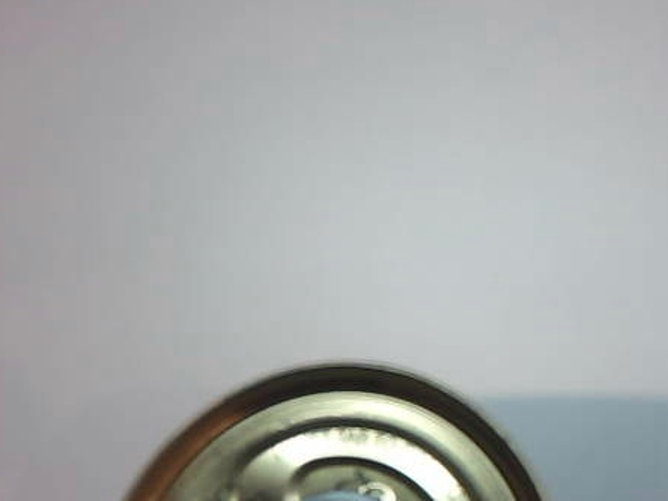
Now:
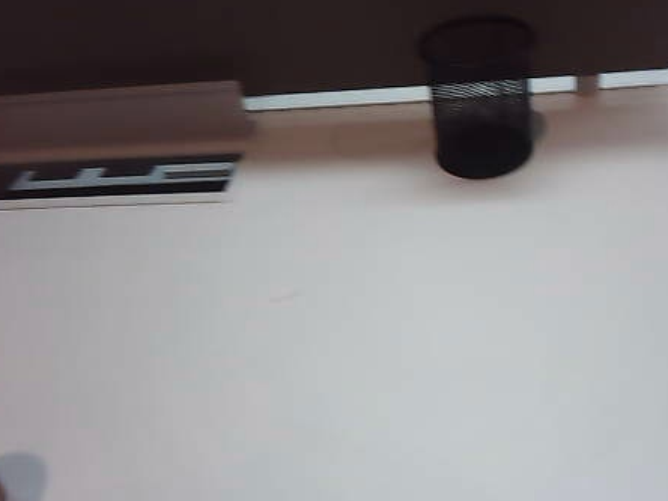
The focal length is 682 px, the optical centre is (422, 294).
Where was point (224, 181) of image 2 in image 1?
out of view
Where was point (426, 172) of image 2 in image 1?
out of view
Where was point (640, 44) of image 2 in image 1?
out of view
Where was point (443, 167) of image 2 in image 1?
out of view
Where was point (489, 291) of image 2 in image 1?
out of view
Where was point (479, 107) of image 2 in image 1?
out of view
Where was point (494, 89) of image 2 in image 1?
out of view
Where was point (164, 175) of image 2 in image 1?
out of view
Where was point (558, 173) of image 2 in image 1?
out of view
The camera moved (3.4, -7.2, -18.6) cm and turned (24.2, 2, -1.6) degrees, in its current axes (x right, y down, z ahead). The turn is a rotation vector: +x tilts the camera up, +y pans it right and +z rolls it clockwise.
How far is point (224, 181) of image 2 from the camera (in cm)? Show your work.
Match in image 1: out of view, so can't triangulate
Depth ≈ 60.6 cm
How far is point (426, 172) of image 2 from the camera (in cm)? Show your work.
Match in image 1: out of view, so can't triangulate
Depth ≈ 58.1 cm
